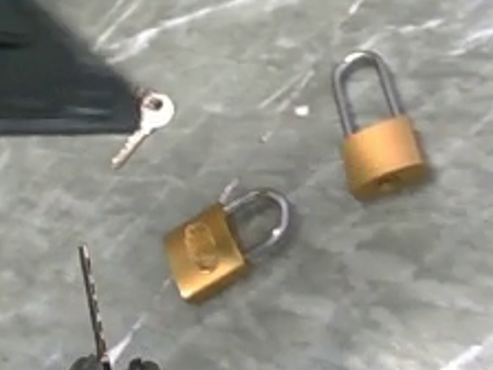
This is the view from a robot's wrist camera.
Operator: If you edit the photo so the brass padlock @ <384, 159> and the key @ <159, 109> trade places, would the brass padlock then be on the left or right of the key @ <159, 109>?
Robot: left
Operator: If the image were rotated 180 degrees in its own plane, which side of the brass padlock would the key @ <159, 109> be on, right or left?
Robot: right
